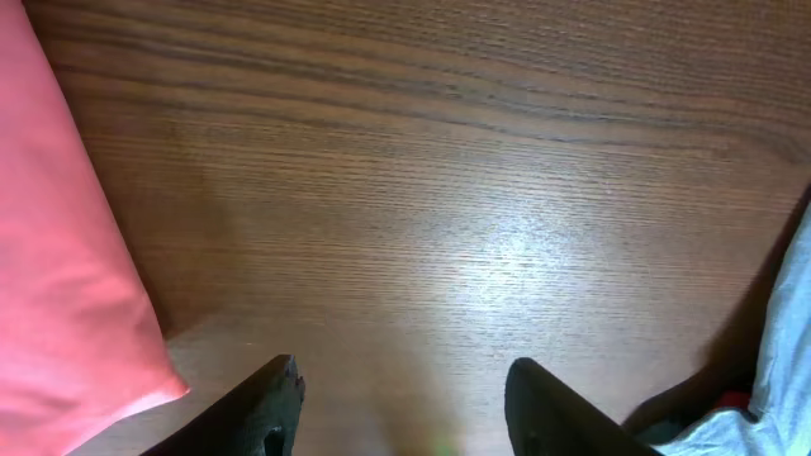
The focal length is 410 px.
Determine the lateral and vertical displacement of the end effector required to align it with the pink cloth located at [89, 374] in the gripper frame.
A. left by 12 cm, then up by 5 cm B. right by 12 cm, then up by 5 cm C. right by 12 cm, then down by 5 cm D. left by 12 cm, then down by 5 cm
D. left by 12 cm, then down by 5 cm
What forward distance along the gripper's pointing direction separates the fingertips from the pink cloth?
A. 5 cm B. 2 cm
A. 5 cm
